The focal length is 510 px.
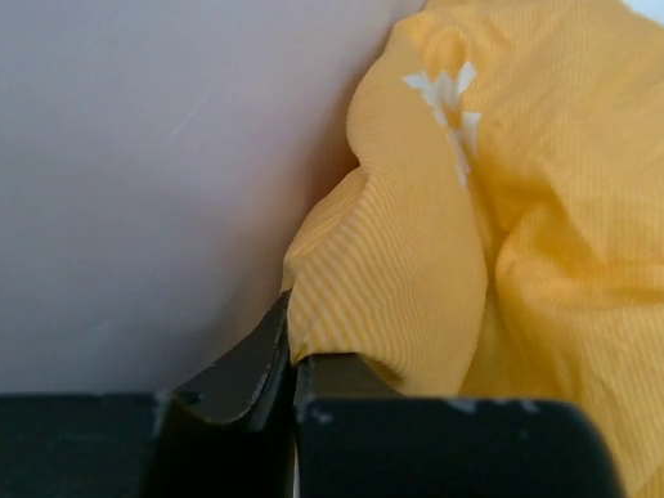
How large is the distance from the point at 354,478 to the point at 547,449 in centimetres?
1.2

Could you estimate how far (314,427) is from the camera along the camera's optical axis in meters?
0.032

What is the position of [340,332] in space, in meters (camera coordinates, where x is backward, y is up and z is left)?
(-0.106, -0.017, -0.002)

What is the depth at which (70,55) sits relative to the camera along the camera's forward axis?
0.342 feet

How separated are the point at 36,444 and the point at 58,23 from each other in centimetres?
9.8

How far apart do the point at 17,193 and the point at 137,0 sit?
0.054 meters

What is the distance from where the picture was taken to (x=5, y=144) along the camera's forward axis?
95 millimetres

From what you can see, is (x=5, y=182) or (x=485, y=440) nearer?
(x=485, y=440)

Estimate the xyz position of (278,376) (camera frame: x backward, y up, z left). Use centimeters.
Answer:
(-8.7, -2.2, 0.9)

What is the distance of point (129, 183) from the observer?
12.8cm

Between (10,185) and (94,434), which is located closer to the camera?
(94,434)

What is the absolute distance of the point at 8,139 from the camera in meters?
0.095

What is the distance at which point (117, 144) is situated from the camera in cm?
12.2

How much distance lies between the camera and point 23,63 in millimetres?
95

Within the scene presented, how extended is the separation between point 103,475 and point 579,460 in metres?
0.029

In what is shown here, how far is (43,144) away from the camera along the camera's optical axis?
10.3cm

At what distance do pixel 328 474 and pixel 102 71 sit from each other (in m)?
0.111

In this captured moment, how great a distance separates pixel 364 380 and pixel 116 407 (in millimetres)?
56

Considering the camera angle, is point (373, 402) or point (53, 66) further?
point (53, 66)

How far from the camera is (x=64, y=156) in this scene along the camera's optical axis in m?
0.108

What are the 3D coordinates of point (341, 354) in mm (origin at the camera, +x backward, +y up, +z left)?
(-98, -20, -2)
